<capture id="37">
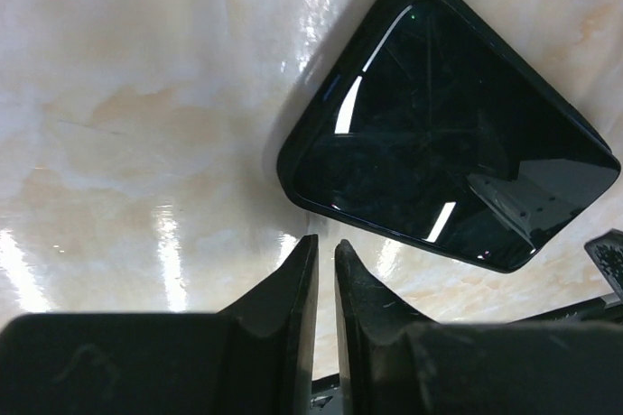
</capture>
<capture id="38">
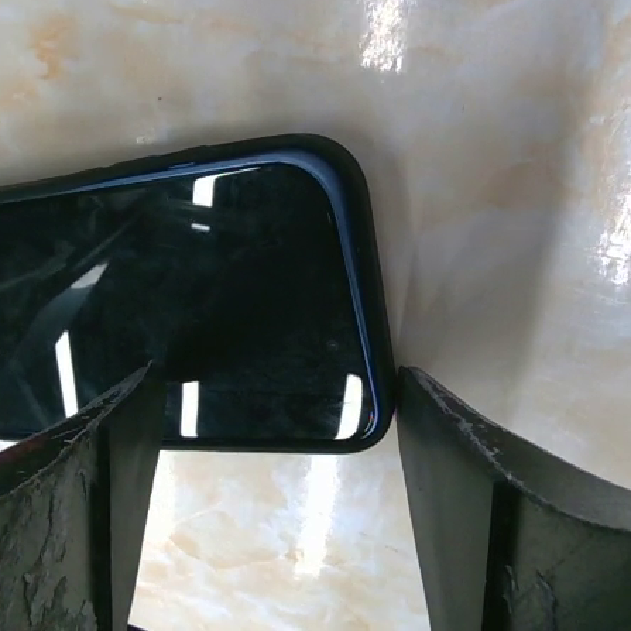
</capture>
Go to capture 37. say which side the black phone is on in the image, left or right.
right

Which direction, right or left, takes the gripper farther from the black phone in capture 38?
right

